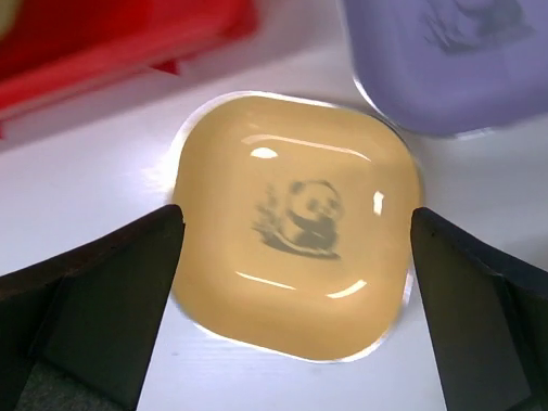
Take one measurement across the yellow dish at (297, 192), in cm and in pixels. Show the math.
Real size ≈ 14.2 cm
Edges: (269, 348), (316, 103)
Size in the image = sqrt((316 - 269)^2 + (348 - 103)^2) = 249 px
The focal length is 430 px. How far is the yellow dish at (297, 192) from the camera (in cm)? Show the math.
Depth = focal length * real size / size in the image = 430 * 14.2 / 249 = 24.5 cm
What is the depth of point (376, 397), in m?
0.263
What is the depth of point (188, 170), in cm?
25.4
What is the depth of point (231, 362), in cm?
28.1
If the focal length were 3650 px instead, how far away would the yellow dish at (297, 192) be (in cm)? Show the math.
Depth = focal length * real size / size in the image = 3650 * 14.2 / 249 = 208.2 cm
